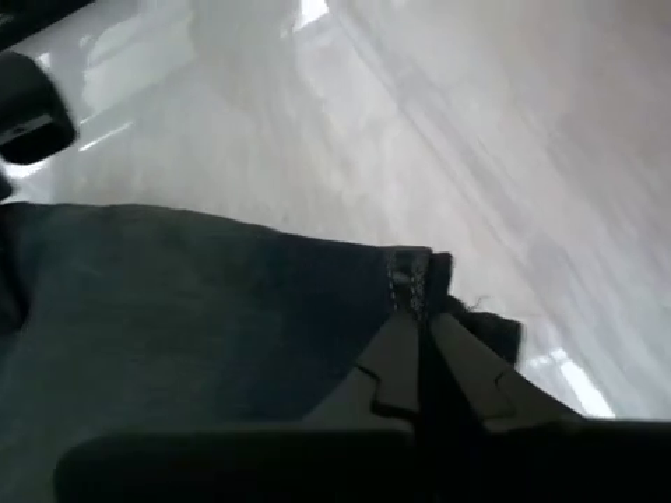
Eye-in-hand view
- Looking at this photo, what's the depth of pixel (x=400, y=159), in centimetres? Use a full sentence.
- Looking through the camera, pixel (x=400, y=159) is about 22.2 centimetres away.
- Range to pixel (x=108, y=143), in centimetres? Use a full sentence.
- In this image, the depth of pixel (x=108, y=143) is roughly 31.6 centimetres.
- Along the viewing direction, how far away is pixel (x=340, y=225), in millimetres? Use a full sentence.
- Pixel (x=340, y=225) lies at roughly 215 millimetres from the camera.
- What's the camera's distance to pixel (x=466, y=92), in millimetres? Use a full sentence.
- Pixel (x=466, y=92) has a depth from the camera of 228 millimetres.
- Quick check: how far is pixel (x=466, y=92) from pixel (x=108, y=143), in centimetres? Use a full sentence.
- The direct distance between pixel (x=466, y=92) and pixel (x=108, y=143) works out to 23.6 centimetres.
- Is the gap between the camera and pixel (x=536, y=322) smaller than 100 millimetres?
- No
